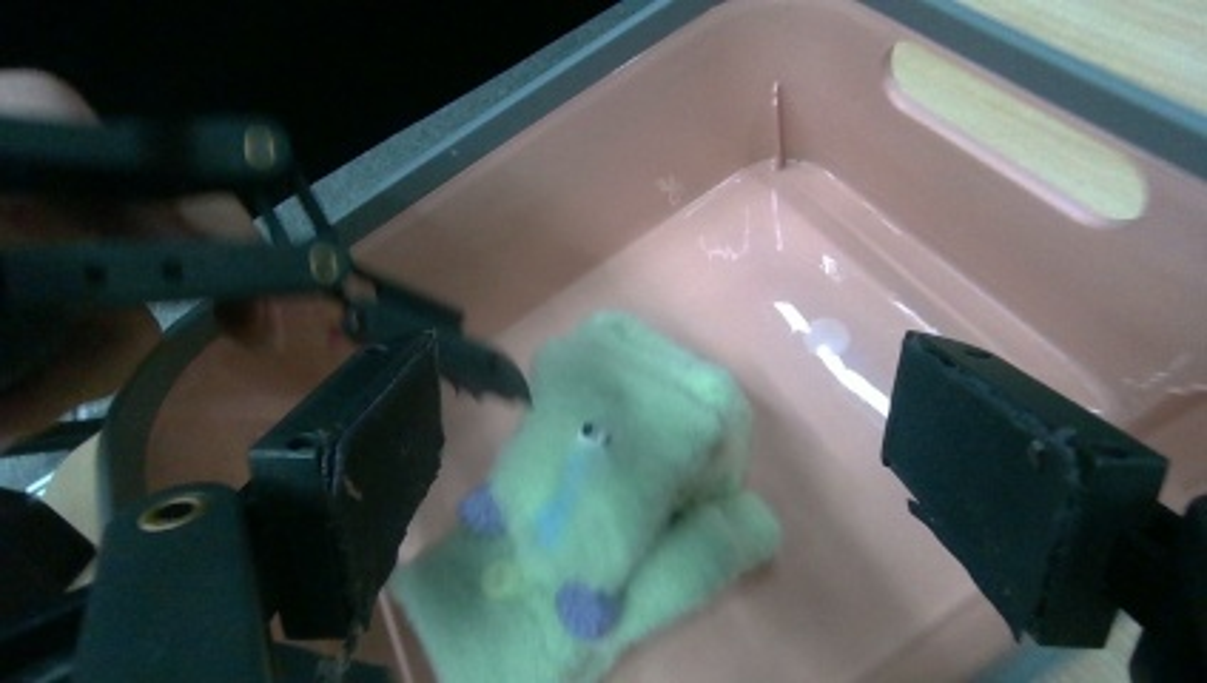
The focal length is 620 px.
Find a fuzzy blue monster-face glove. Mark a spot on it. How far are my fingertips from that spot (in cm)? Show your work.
Where the fingertips would meet: pixel (651, 388), depth ≈ 11.2 cm
Fuzzy blue monster-face glove: pixel (613, 525), depth ≈ 16.0 cm
Ahead = object depth - fingertip depth = 16.0 - 11.2 = 4.8 cm
Right of the fingertips ≈ -0.6 cm
Down from the fingertips ≈ 3.9 cm
Straight-line distance = √(ahead² + right² + down²) = √(4.8² + (-0.6)² + 3.9²) = 6.2 cm
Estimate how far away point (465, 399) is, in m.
0.25
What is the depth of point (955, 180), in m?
0.19
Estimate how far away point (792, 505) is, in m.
0.20
